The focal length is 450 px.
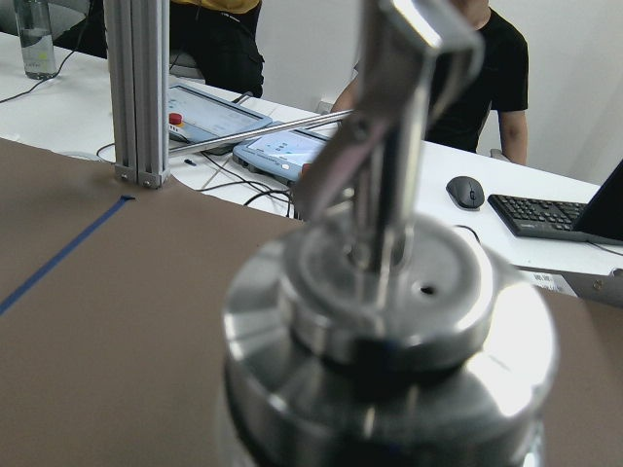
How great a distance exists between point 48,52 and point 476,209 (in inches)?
42.12

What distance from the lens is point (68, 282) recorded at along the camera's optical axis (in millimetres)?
452

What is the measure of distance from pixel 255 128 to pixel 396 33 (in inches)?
35.90

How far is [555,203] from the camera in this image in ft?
3.318

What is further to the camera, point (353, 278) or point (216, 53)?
point (216, 53)

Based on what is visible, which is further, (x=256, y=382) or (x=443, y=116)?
(x=443, y=116)

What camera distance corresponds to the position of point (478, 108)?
1486 mm

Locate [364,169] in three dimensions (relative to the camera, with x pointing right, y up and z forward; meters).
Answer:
(0.017, 0.020, 0.144)

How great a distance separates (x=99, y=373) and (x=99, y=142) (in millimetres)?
649

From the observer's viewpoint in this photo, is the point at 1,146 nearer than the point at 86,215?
No

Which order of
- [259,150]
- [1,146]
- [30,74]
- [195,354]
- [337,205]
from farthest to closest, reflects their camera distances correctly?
[30,74] > [259,150] > [1,146] > [195,354] > [337,205]

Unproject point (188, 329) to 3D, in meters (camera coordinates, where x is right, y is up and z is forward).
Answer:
(-0.120, -0.094, 0.433)

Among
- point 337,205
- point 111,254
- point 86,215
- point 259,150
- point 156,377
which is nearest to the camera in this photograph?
point 337,205

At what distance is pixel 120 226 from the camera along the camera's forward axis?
1.768 feet

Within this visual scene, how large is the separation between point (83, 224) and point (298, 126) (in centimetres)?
57.0

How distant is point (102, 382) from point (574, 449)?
0.417 m

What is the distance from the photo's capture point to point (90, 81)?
114.6 centimetres

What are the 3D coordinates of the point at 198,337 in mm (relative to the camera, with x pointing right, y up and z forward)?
(-109, -100, 428)

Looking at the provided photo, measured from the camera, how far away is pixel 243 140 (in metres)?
0.950

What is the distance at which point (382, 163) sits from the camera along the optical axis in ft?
0.464

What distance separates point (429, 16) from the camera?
12.5cm

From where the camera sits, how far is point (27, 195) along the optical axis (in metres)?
0.554

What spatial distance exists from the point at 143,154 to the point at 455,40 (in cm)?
52.4
